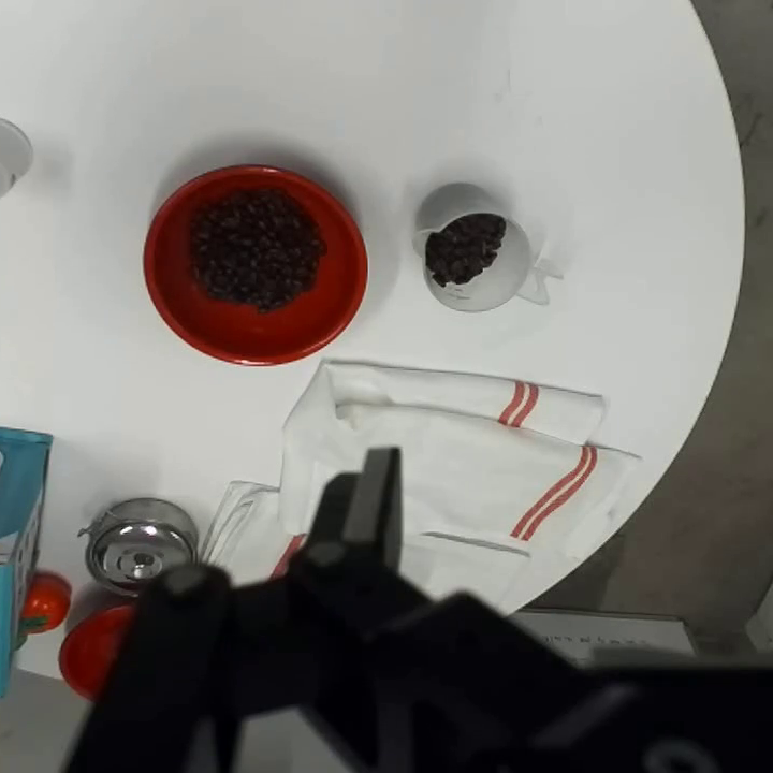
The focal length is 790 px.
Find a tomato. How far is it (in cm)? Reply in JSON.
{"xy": [45, 602], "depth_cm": 74.3}
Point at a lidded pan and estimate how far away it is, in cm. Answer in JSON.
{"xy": [143, 545], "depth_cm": 73.3}
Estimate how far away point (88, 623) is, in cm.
75.9
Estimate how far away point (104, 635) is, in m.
0.77
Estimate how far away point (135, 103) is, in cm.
55.2
